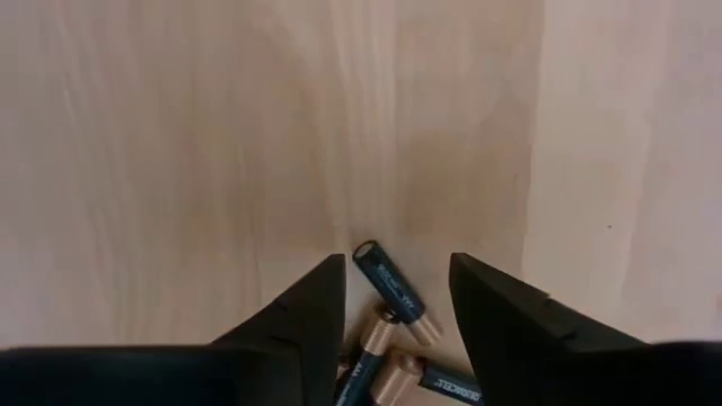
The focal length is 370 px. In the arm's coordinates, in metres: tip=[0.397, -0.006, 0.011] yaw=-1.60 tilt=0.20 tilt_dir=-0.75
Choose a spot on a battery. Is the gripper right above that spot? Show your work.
Battery: pixel (372, 259)
Where the gripper would land: (391, 255)
Gap right in the image ~ -0.007 m
Gap up in the image ~ -0.001 m
Image right, in the arm's axes = (cos(yaw), sin(yaw)) = (cos(-1.60), sin(-1.60)) = (-0.029, -1.000)
Image up, in the arm's axes = (-sin(yaw), cos(yaw)) = (1.000, -0.029)
Move = gap right * image right + gap up * image up = -0.007 * (-0.029, -1.000) + (-0.001) * (1.000, -0.029) = (-0.001, 0.007) m
New position = tip + move = (0.397, -0.006) + (-0.001, 0.007) = (0.396, 0.001) m
Distance to move = sqrt((-0.001)**2 + 0.007**2) = 0.007 m
Lined up (within 0.02 m)? 0.007 < 0.02, so yes
